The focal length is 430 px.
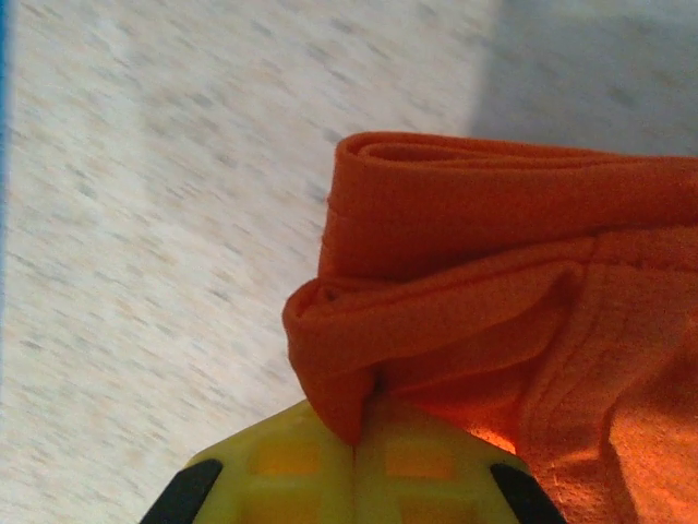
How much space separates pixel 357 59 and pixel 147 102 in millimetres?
68

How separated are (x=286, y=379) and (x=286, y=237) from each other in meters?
0.044

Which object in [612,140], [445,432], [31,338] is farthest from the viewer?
[31,338]

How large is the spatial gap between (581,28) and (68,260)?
0.173 meters

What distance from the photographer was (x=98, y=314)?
15.4cm

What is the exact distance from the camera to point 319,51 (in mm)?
111

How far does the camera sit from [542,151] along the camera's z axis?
0.285 ft

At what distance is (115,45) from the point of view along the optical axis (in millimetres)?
131

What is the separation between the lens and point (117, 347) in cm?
15.3

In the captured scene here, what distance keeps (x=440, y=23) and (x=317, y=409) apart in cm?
9.1

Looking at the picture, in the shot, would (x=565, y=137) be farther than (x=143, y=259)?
No

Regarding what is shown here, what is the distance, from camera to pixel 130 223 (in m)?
0.140

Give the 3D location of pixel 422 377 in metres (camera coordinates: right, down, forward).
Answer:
(0.015, 0.024, 0.087)

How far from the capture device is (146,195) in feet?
0.447

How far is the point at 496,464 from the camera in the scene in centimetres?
6.2

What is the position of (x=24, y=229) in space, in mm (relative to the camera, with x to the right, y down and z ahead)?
(-122, -12, 158)

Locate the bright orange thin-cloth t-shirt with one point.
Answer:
[491,317]

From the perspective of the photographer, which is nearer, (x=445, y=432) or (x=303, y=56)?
(x=445, y=432)
